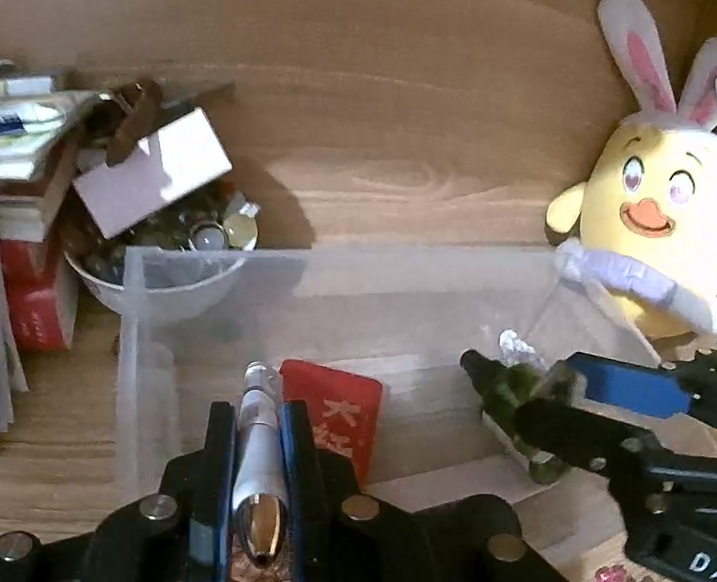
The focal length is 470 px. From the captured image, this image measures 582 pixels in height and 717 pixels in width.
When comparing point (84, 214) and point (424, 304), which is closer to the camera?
point (84, 214)

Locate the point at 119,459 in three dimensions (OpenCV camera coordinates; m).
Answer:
(-0.064, 0.047, 0.113)

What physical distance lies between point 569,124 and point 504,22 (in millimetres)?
116

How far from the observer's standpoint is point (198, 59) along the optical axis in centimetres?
23.8

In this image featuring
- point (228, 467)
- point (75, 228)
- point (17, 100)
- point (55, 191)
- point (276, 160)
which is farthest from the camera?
point (276, 160)

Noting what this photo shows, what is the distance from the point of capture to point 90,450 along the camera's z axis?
183 mm

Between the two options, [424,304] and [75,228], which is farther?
[424,304]

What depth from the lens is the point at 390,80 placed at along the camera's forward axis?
0.288m

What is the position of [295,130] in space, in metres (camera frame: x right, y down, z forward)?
(-0.037, -0.103, 0.289)

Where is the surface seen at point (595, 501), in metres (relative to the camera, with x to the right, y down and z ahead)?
(0.142, 0.117, 0.228)

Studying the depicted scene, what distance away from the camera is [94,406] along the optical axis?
0.663ft

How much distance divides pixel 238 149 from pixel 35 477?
0.223 metres

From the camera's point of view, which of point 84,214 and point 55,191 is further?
point 84,214

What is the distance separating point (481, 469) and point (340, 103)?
231 millimetres

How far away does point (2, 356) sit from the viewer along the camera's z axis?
17.0 centimetres

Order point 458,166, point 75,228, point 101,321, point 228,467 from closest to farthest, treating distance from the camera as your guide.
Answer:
point 228,467
point 75,228
point 101,321
point 458,166

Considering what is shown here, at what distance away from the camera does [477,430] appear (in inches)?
9.68

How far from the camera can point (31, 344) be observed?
195mm

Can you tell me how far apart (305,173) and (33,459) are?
241 mm

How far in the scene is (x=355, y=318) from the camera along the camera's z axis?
0.819ft

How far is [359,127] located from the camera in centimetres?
30.3

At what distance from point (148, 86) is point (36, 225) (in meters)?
0.089

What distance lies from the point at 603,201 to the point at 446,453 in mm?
247
